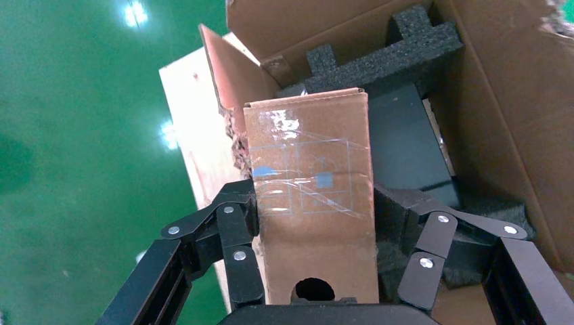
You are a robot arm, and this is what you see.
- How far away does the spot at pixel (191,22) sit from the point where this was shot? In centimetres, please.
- Looks like 51.1 centimetres.
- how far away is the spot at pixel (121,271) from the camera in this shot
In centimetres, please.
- Roughly 56.9 centimetres.
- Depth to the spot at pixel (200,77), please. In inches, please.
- The camera is 19.8 inches from the spot at pixel (200,77).
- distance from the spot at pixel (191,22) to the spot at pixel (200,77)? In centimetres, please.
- It's about 10.0 centimetres.
